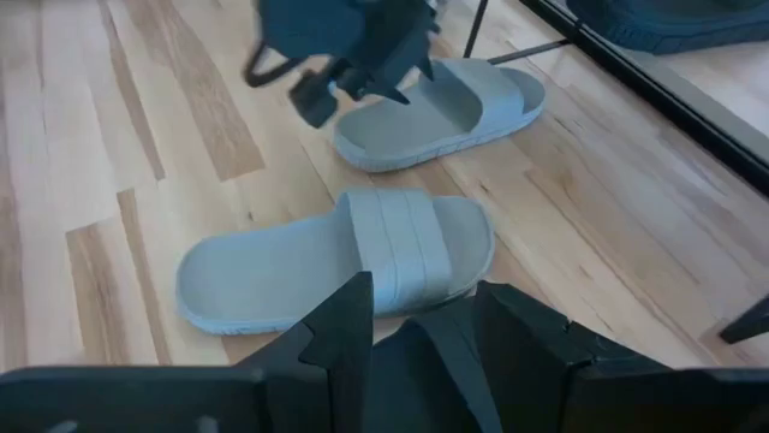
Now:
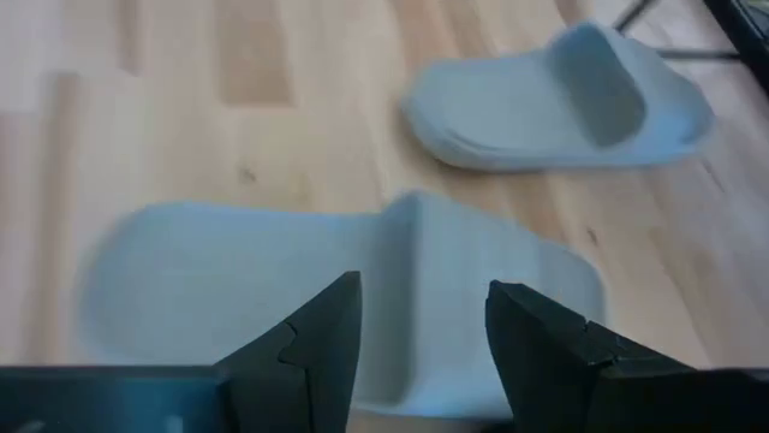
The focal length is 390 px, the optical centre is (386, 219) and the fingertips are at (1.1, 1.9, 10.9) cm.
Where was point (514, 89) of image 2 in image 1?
[403, 113]
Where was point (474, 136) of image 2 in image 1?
[381, 152]
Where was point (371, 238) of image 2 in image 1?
[329, 226]
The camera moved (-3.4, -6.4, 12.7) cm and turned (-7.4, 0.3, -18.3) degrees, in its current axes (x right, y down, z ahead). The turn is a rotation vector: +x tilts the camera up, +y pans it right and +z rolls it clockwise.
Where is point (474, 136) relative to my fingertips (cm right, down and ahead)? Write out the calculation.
Same point in image 1: (381, 152)
Lens distortion: small
Corrected for the turn = (381, 152) rotated by (7.4, -0.3, 18.3) degrees = (409, 101)
Disparity in x = 409 − 474 = -65 px
Pixels from centre = 409 − 386 = 23 px
Depth = (focal length × move right − pixels from centre × move ahead) / disparity = (390 × (-3.4) − 23 × 12.7) / (-65) = (-1326 − 292.1) / (-65) = -1618.1 / (-65) = 24.9 cm
Right of the camera = (x − centre x) × depth / focal length = (474 − 386) × 24.9 / 390 = 5.6 cm
Down from the camera = (y − centre y) × depth / focal length = (136 − 219) × 24.9 / 390 = -5.3 cm
Offset = (right, down, depth) − fingertips = (5.6, -5.3, 24.9) − (1.1, 1.9, 10.9) = (4.5, -7.2, 14.0) cm
Between the fingers? no
